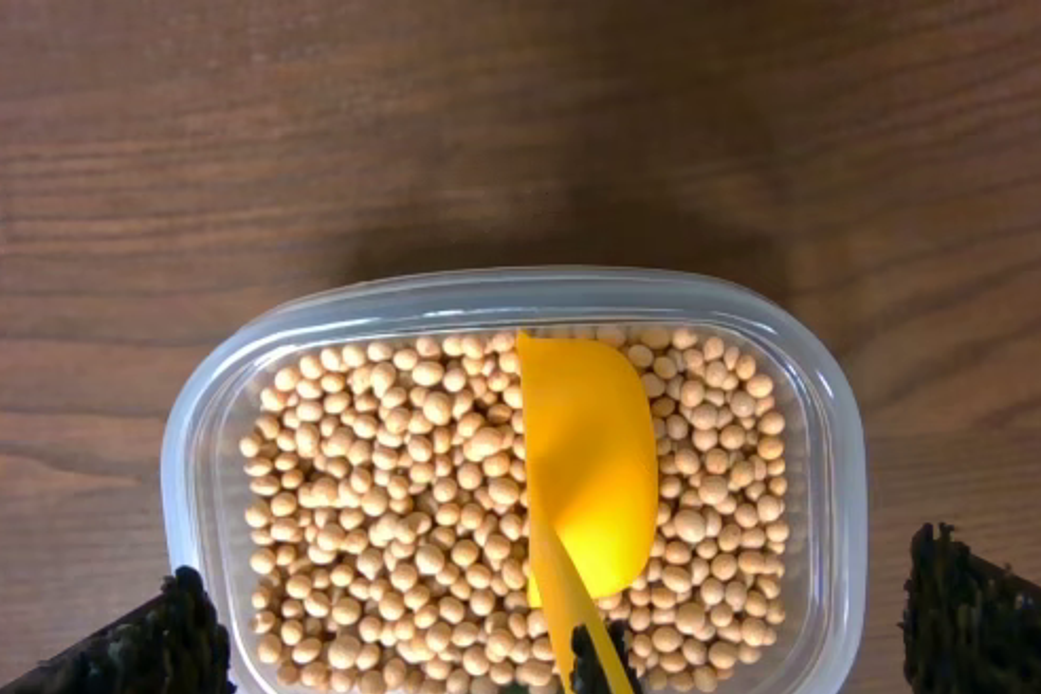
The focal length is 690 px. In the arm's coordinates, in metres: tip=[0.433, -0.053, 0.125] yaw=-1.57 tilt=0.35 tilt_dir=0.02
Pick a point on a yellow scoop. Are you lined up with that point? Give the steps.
Yellow scoop: at (587, 413)
Going straight down, the gripper lands at: (543, 536)
Gap right in the picture ≈ 0.009 m
Gap up in the picture ≈ 0.023 m
Picture right, in the arm's axes = (cos(yaw), sin(yaw)) = (cos(-1.57), sin(-1.57)) = (0.001, -1.000)
Picture up, in the arm's axes = (-sin(yaw), cos(yaw)) = (1.000, 0.001)
Move = gap right × picture right + gap up × picture up = 0.009 × (0.001, -1.000) + 0.023 × (1.000, 0.001) = (0.023, -0.009) m
New position = tip + move = (0.433, -0.053) + (0.023, -0.009) = (0.456, -0.062) m
Length of the move = √(0.023² + (-0.009)²) = 0.025 m
Lined up (within 0.02 m)? 0.025 ≥ 0.02, so no
